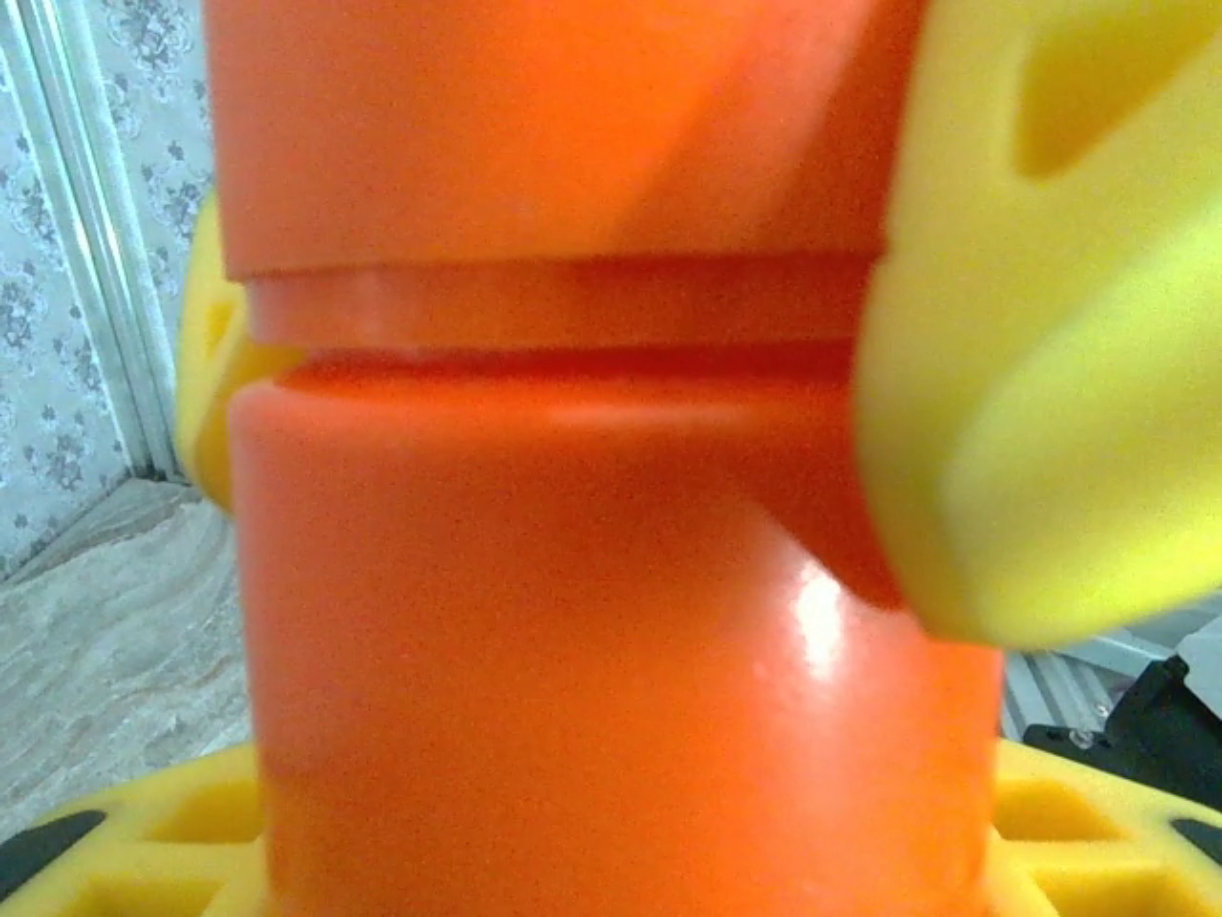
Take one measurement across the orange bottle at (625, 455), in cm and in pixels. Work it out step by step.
True size ≈ 4.1 cm
Edges: (233, 477), (850, 443)
Apparent size = √((850 - 233)² + (477 - 443)²) = 618 px
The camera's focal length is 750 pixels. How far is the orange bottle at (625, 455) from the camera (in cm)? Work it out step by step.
Distance from the camera = focal length · true size / apparent size = 750 · 4.1 / 618 = 5.0 cm
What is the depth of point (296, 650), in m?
0.051
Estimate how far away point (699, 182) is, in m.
0.042
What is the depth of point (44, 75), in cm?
53.5
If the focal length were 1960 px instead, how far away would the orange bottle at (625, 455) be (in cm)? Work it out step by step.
Distance from the camera = focal length · true size / apparent size = 1960 · 4.1 / 618 = 13.0 cm
